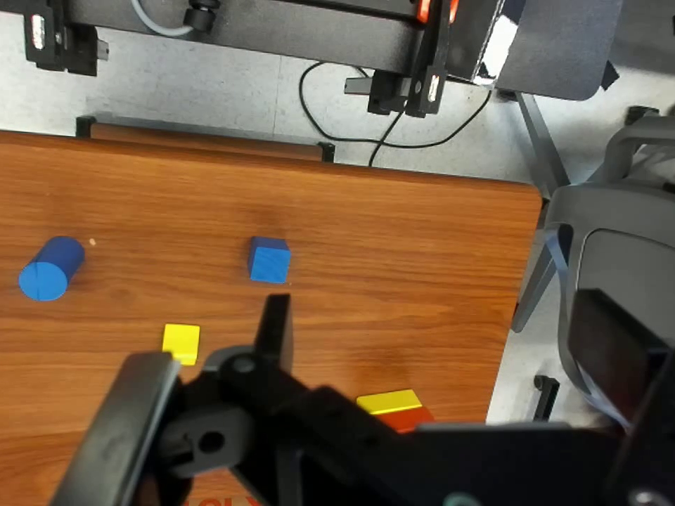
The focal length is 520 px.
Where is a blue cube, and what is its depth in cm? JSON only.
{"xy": [270, 261], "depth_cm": 42.5}
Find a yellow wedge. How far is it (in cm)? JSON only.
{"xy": [181, 342], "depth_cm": 45.6}
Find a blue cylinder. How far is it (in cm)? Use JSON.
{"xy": [53, 269], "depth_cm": 35.6}
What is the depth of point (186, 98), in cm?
112.4
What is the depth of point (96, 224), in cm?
41.2
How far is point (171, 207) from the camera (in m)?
0.422
